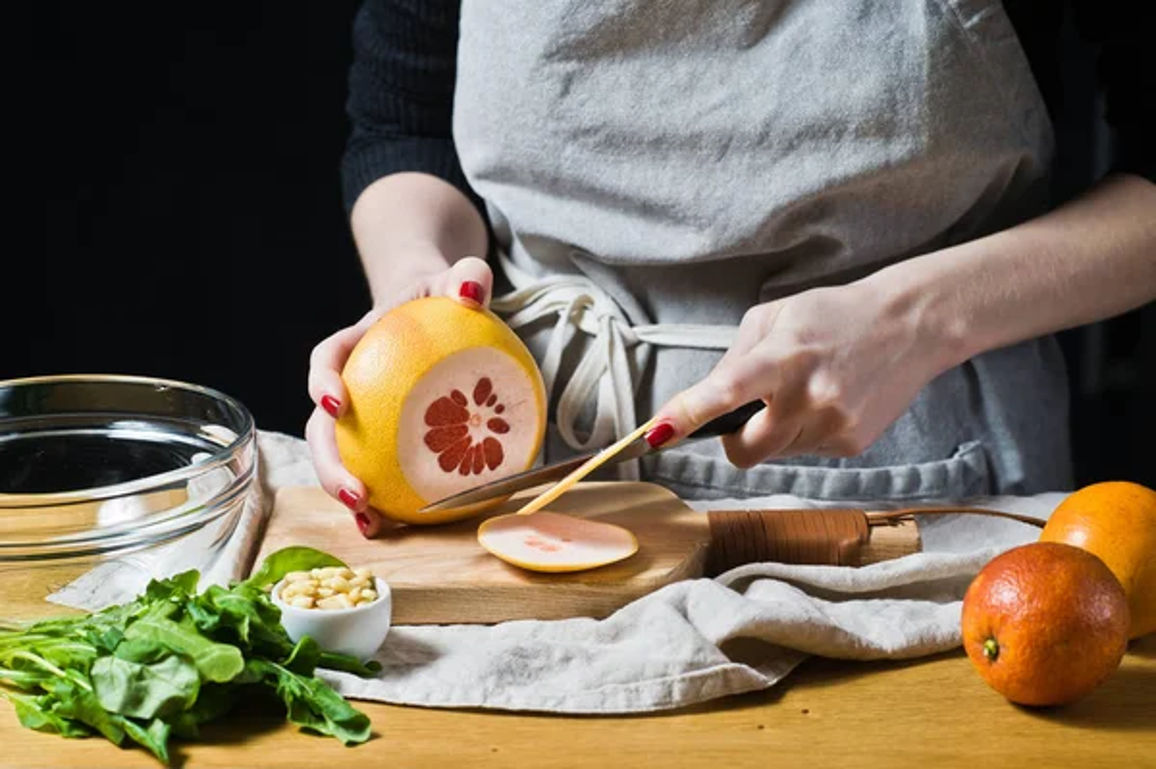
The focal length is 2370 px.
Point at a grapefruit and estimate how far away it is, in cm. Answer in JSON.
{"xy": [438, 407], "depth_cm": 134.9}
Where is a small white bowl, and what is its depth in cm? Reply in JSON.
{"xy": [341, 623], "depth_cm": 118.1}
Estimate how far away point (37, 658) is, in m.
1.154
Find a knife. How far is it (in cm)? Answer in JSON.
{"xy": [577, 463], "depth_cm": 135.6}
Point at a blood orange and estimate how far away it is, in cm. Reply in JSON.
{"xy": [1045, 623], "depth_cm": 113.7}
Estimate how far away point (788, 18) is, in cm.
143.7
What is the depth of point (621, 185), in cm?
147.2
